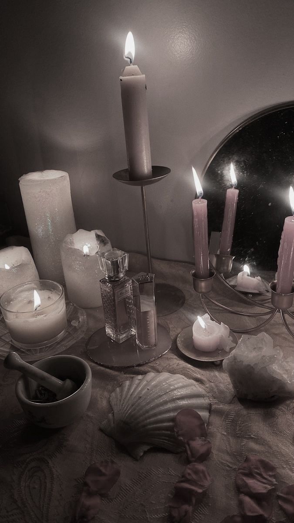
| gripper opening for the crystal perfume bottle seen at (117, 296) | 4 centimeters |
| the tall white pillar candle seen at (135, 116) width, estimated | 3 centimeters |
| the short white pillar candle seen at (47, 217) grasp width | 7 centimeters |
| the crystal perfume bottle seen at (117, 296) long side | 11 centimeters |
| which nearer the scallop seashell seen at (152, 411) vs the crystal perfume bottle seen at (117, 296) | the scallop seashell |
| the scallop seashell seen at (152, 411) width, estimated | 11 centimeters |
